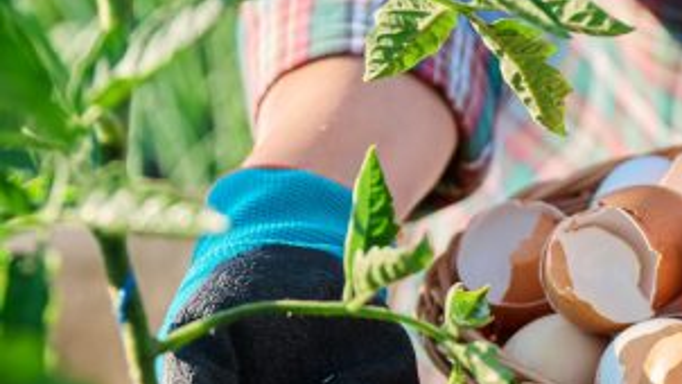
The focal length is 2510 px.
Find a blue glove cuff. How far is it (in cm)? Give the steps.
Pixel: (267, 222)
Endpoints: (161, 328), (348, 188)
Size in the image = sqrt((348 - 161)^2 + (328 - 188)^2) = 234 px
Actual size ≈ 8.0 cm
Depth = focal length * actual size / size in the image = 2510 * 8.0 / 234 = 85.8 cm
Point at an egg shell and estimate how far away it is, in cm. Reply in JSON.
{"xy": [622, 258], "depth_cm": 86.8}
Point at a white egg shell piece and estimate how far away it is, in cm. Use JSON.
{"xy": [635, 355], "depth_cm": 83.4}
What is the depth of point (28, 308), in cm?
57.7
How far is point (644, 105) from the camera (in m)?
1.105
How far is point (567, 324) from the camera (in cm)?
87.4
